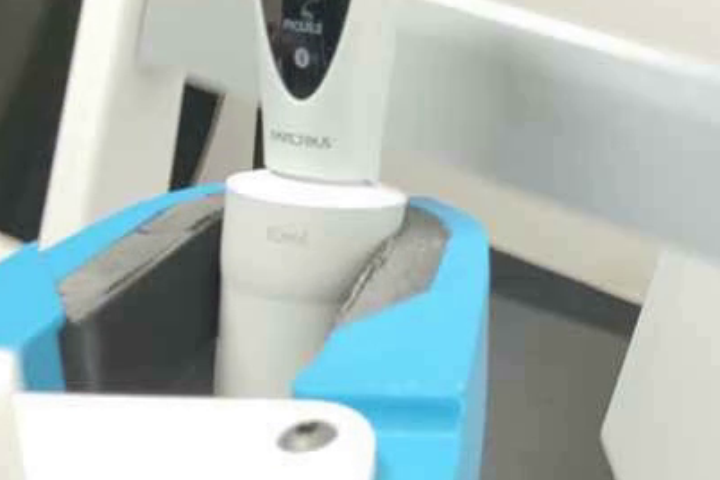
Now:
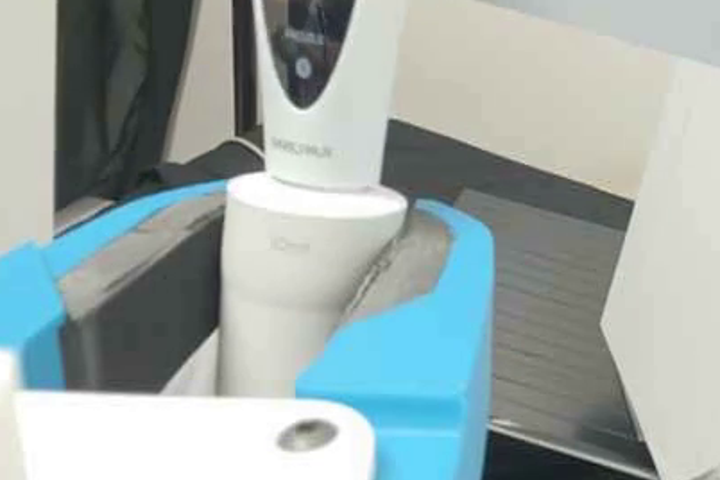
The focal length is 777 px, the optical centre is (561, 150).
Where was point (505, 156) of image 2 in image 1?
[509, 252]
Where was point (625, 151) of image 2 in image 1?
[625, 252]
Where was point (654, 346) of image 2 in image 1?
[652, 462]
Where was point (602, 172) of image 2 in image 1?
[602, 272]
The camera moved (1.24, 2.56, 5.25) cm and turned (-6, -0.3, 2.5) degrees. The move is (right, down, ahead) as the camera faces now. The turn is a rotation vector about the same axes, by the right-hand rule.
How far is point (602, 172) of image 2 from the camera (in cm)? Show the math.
Match in image 1: (602, 272)
Lens distortion: small
With the camera's turn undone = (602, 272) rotated by (6, 0.3, -2.5) degrees = (609, 188)
Disparity in y = 188 - 172 = 16 px
Pixels from centre = 188 - 150 = 38 px
Depth = (focal length * move down - pixels from centre * move ahead) / disparity = (777 * 2.56 - 38 * 5.25) / 16 = (1989.12 - 199.5) / 16 = 1789.62 / 16 = 111.9 cm
